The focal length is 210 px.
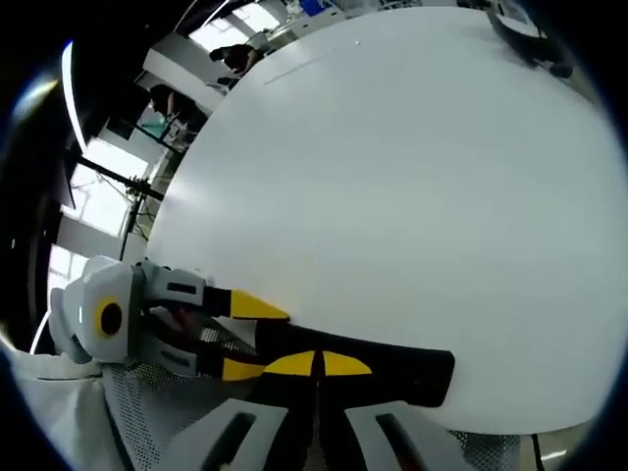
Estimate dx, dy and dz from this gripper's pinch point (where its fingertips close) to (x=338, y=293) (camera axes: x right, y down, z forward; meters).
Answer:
(0.006, -0.024, 0.025)

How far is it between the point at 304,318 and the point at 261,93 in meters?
0.559

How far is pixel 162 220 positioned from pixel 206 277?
49.2 cm

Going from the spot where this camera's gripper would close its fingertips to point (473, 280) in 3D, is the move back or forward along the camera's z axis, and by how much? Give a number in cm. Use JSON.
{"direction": "back", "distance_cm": 2.5}

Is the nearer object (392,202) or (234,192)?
(392,202)

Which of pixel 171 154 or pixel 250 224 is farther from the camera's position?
pixel 171 154

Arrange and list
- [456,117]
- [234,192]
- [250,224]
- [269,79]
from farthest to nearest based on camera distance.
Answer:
1. [269,79]
2. [234,192]
3. [250,224]
4. [456,117]

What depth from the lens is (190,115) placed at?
54.32 inches

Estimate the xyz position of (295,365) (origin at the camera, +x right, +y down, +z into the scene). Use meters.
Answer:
(-0.009, 0.053, 0.087)

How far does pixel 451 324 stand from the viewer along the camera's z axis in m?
0.103

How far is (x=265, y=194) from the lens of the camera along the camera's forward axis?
0.241m

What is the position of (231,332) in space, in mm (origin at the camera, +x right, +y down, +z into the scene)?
(-92, 86, 201)

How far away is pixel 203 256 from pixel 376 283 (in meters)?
0.264

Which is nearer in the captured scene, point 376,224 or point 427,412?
point 427,412

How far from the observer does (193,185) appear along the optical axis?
438 mm

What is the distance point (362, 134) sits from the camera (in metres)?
0.185

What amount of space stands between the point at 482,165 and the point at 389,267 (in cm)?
11.5

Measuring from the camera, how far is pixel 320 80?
0.906 feet

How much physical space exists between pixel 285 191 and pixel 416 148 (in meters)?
0.144

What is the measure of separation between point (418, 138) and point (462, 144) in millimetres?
42

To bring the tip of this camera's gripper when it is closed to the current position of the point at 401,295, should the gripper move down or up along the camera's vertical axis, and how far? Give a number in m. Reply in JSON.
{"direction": "up", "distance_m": 0.027}

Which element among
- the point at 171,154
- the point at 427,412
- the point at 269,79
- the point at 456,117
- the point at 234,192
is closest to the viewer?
the point at 427,412

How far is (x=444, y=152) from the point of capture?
0.437 ft

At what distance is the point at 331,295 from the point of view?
156mm

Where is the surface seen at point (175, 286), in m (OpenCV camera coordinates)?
(-0.112, 0.027, 0.137)

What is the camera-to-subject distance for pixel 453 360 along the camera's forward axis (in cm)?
8.7

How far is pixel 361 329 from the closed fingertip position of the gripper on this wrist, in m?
0.022
